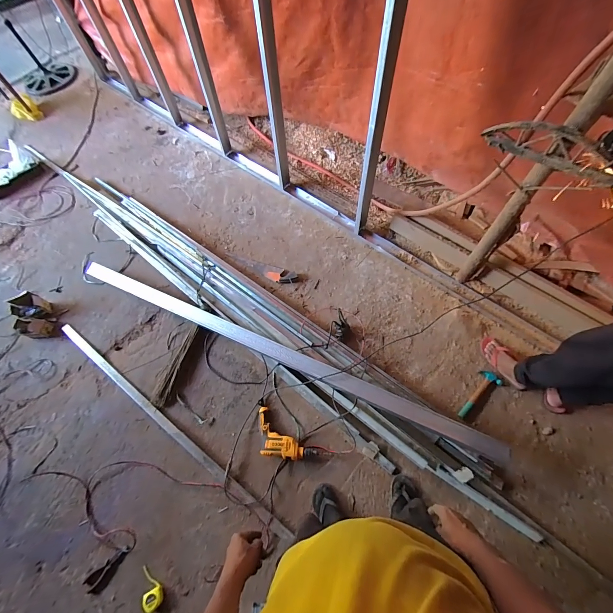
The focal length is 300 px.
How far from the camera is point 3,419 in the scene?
138.2 cm

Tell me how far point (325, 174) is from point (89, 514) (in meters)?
2.15

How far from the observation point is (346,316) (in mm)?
1575

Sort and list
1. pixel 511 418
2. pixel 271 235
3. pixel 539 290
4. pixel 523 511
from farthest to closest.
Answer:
pixel 271 235, pixel 539 290, pixel 511 418, pixel 523 511

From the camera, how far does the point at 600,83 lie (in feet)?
2.50

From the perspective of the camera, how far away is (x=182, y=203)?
6.610 feet

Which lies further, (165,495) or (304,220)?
(304,220)

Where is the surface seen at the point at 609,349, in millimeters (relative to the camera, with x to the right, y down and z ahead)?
(920, 131, 898)

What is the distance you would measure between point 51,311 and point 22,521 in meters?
0.98

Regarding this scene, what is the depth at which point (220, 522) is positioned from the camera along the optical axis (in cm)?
118.0

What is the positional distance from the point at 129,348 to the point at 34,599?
0.97 meters

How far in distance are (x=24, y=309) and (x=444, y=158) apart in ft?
7.85

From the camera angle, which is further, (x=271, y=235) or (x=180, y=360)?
(x=271, y=235)

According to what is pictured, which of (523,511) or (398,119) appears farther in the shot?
(398,119)

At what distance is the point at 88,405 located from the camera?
4.596 feet

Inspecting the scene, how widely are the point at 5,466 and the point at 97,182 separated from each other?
1810 mm

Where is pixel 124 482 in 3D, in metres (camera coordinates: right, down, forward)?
(-0.772, 0.745, 1.254)

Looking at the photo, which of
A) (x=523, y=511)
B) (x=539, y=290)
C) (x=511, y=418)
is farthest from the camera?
(x=539, y=290)

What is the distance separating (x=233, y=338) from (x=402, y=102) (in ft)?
4.72

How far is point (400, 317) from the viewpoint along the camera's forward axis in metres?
1.56

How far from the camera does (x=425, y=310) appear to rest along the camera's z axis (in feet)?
5.14

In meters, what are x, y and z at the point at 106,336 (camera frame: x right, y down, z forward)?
(-1.087, 0.163, 1.606)

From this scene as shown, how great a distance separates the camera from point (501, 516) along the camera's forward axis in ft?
3.80
